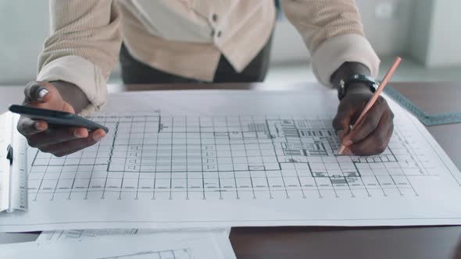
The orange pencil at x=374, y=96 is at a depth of 1088 millimeters.
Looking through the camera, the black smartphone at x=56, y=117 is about 930 millimeters away.
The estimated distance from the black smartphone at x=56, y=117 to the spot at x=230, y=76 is 628 millimeters.
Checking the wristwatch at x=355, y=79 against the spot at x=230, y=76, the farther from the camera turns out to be the spot at x=230, y=76.
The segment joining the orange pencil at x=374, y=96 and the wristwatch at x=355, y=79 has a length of 108 millimeters.
